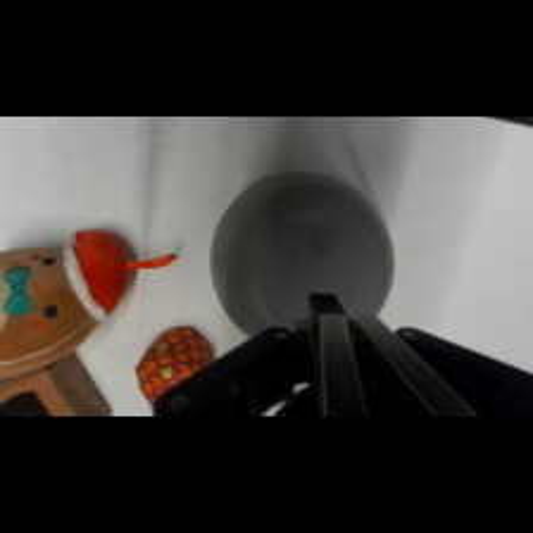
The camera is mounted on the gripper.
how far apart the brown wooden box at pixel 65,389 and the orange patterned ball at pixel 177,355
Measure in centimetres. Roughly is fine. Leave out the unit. 11
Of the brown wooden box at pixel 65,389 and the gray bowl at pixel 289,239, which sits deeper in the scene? brown wooden box
